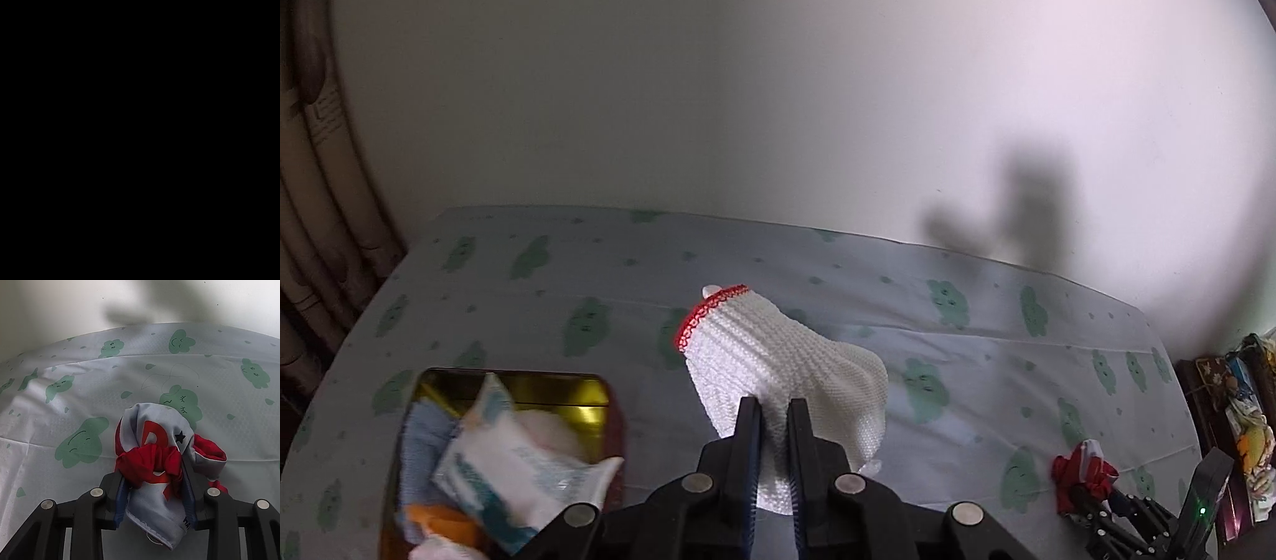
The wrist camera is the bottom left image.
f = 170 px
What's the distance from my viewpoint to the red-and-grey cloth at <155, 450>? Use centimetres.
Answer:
~10.4 centimetres
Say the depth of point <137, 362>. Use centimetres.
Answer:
~23.9 centimetres
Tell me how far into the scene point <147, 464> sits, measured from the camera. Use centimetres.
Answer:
~9.6 centimetres
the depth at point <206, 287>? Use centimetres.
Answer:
~22.2 centimetres
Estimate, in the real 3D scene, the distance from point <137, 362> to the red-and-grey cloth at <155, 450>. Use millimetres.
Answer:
~171 millimetres
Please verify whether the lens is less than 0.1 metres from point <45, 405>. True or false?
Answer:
false
